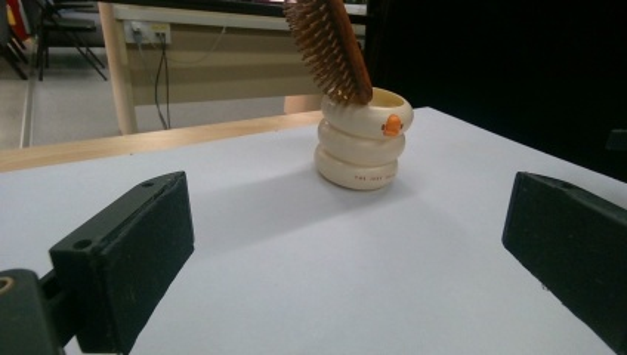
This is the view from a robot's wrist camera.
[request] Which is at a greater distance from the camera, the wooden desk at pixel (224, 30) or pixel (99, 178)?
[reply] The wooden desk at pixel (224, 30) lies farther out.
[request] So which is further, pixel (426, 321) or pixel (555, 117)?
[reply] Pixel (555, 117) is the farther one.
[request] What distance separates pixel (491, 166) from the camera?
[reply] 48.2 cm, roughly.
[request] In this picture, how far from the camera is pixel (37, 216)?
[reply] 27.0 cm or so.
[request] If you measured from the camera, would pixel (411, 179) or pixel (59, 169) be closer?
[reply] pixel (59, 169)
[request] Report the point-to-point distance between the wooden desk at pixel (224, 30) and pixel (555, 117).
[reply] I get 135.8 cm.
